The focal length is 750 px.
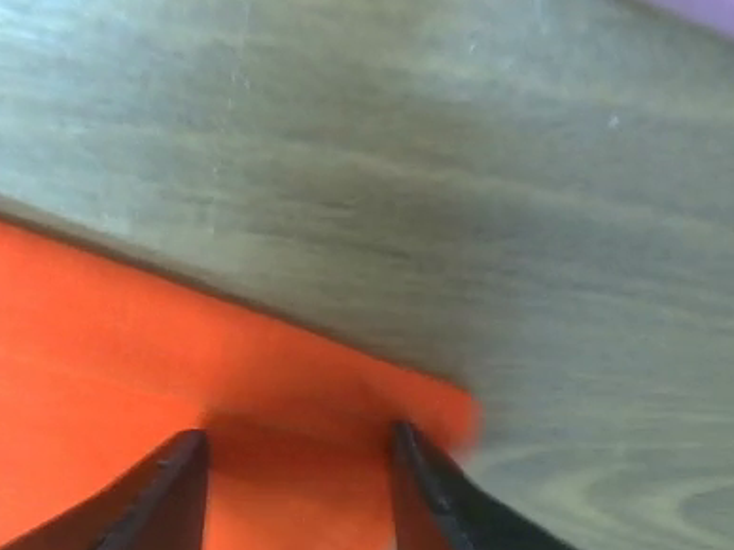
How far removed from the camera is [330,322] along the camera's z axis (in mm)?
142

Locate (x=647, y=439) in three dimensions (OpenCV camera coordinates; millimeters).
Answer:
(58, 34, 154)

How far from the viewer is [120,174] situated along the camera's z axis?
0.13 meters

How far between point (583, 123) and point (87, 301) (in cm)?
9.4

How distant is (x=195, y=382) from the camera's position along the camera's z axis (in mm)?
145

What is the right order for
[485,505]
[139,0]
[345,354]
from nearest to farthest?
1. [485,505]
2. [139,0]
3. [345,354]

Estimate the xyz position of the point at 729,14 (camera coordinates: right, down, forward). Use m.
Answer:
(0.048, -0.034, 0.105)

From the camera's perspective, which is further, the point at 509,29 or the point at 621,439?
the point at 621,439

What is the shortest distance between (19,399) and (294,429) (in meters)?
0.06

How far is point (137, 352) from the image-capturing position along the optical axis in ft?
0.47

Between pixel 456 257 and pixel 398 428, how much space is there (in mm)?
34

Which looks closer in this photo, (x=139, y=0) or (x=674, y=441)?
(x=139, y=0)

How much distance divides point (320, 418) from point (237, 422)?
0.02 m

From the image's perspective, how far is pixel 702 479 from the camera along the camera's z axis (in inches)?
6.25

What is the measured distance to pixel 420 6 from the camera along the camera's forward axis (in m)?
0.12

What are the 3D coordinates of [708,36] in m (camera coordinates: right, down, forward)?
(0.054, -0.038, 0.126)

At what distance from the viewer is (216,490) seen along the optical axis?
0.15m

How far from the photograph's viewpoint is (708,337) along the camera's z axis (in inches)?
5.75

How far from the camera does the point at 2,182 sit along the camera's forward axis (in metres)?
0.13

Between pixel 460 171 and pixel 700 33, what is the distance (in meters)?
0.04

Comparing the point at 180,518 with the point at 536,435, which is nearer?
the point at 180,518

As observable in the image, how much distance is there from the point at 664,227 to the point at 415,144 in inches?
1.87

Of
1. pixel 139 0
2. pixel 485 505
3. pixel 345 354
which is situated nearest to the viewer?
pixel 485 505
